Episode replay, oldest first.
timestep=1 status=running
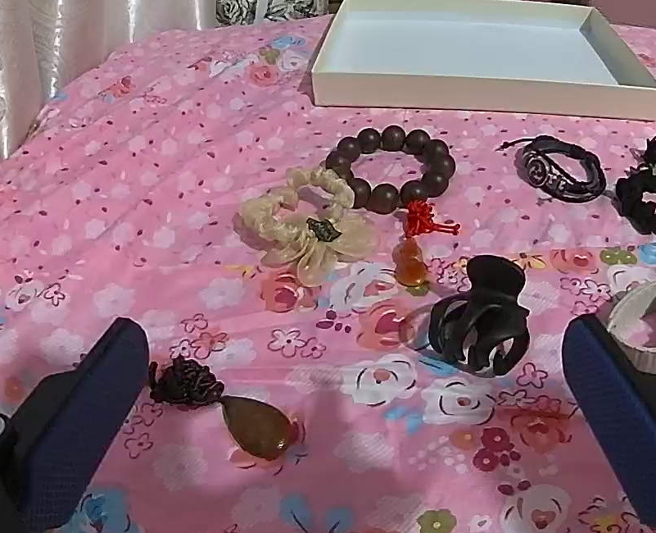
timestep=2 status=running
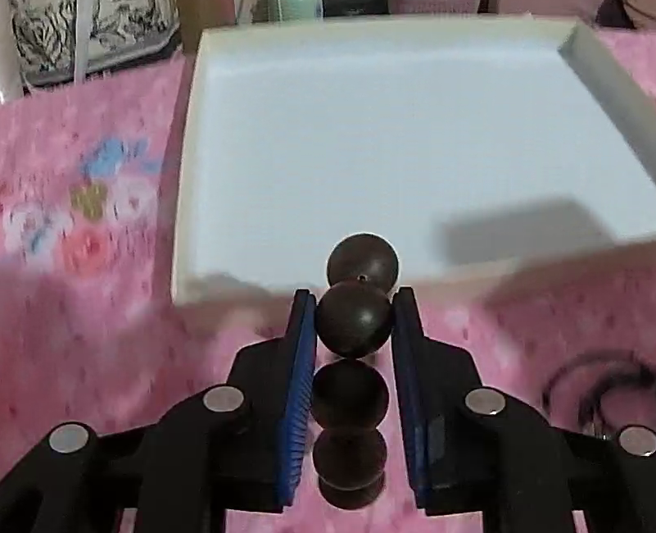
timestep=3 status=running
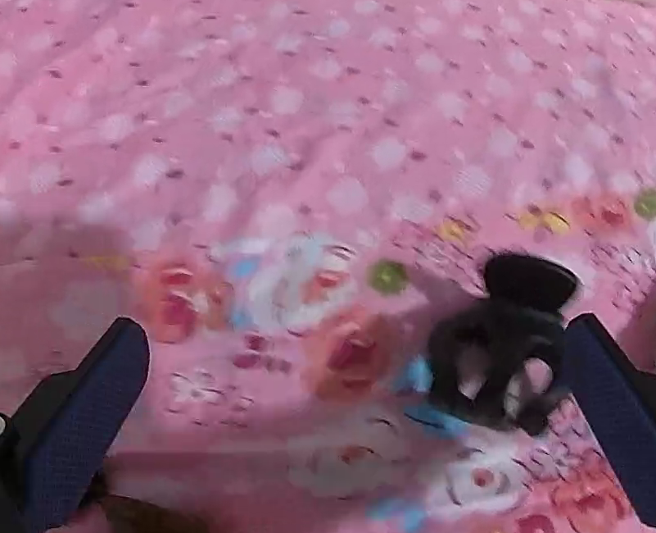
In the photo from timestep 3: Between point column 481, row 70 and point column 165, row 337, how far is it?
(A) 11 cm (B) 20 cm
B
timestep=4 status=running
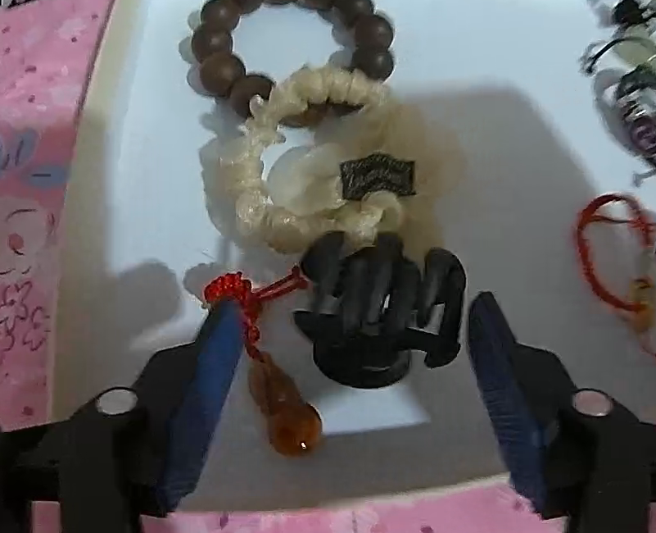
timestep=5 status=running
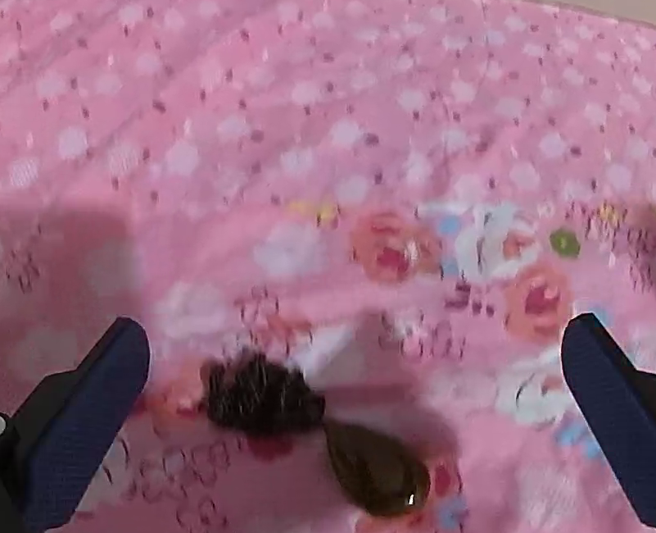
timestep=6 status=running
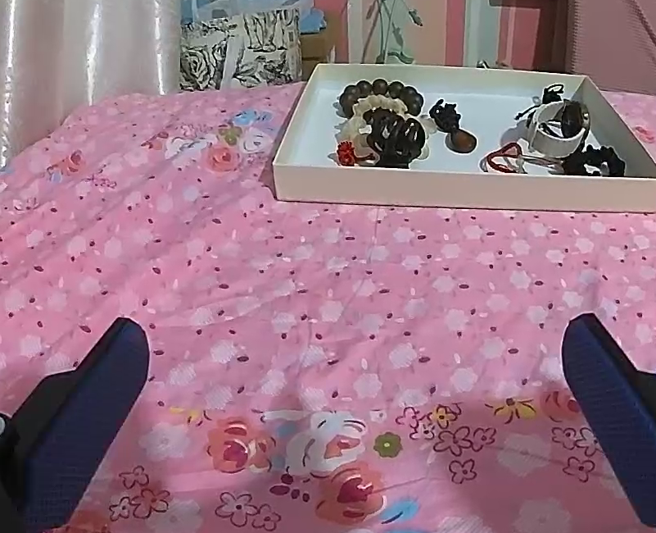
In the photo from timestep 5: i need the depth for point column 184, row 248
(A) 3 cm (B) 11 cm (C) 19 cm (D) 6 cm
C
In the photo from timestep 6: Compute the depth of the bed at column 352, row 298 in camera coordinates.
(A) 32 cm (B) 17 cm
A
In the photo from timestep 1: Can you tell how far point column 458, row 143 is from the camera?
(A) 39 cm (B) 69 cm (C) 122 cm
A
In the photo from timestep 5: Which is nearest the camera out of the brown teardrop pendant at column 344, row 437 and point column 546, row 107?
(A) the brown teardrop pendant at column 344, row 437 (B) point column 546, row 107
A
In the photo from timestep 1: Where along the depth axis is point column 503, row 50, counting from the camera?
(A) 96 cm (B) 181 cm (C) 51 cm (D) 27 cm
C
